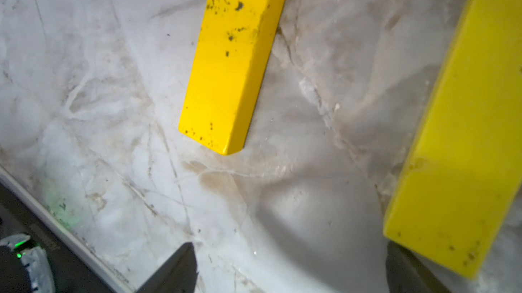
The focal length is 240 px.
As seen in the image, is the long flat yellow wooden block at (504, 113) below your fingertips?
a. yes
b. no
b
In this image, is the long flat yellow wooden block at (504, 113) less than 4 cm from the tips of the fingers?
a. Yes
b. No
b
